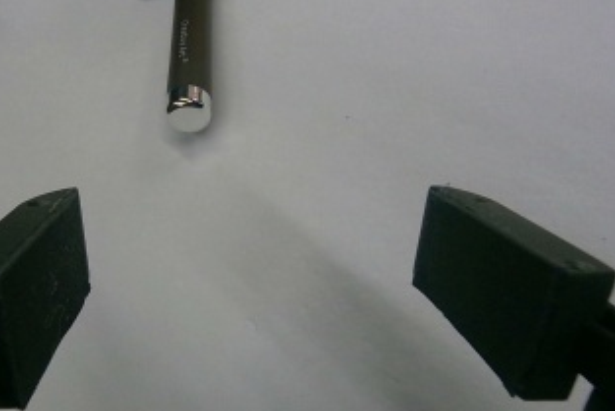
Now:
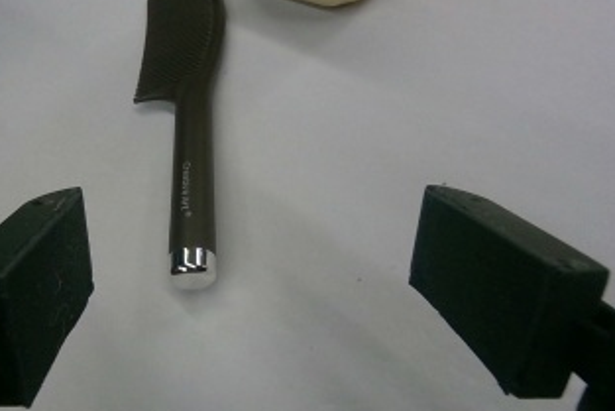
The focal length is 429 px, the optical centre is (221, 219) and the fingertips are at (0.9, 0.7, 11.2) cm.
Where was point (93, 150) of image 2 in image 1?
[97, 34]
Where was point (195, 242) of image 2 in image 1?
[191, 82]
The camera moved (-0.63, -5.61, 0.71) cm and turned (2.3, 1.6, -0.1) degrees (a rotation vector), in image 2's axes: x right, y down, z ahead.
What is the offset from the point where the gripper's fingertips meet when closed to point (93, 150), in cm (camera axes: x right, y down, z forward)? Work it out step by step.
In image 1: (97, 34)
Lens distortion: small
Without the rotation = (97, 34) rotated by (-2.3, -1.6, 0.1) degrees = (86, 52)
Parallax in y = 52 − 150 = -98 px
Pixels from centre = 52 − 219 = -167 px
Depth = (focal length × move down − pixels from centre × move ahead) / parallax = (429 × (-5.61) − (-167) × 0.71) / (-98) = (-2406.69 − (-118.57)) / (-98) = -2288.12 / (-98) = 23.3 cm
Right of the camera = (x − centre x) × depth / focal length = (93 − 221) × 23.3 / 429 = -7.0 cm
Down from the camera = (y − centre y) × depth / focal length = (150 − 219) × 23.3 / 429 = -3.7 cm
Offset = (right, down, depth) − fingertips = (-7.0, -3.7, 23.3) − (0.9, 0.7, 11.2) = (-7.9, -4.4, 12.1) cm
If I closed now, would that point be between the fingertips? no
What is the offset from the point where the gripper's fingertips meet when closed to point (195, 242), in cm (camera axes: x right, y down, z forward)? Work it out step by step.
In image 1: (191, 82)
Lens distortion: small
Without the rotation = (191, 82) rotated by (-2.3, -1.6, 0.1) degrees = (180, 100)
Parallax in y = 100 − 242 = -142 px
Pixels from centre = 100 − 219 = -119 px
Depth = (focal length × move down − pixels from centre × move ahead) / parallax = (429 × (-5.61) − (-119) × 0.71) / (-142) = (-2406.69 − (-84.49)) / (-142) = -2322.2 / (-142) = 16.4 cm
Right of the camera = (x − centre x) × depth / focal length = (195 − 221) × 16.4 / 429 = -1.0 cm
Down from the camera = (y − centre y) × depth / focal length = (242 − 219) × 16.4 / 429 = 0.9 cm
Offset = (right, down, depth) − fingertips = (-1.0, 0.9, 16.4) − (0.9, 0.7, 11.2) = (-1.9, 0.2, 5.2) cm
If I closed now, would that point be between the fingertips? no
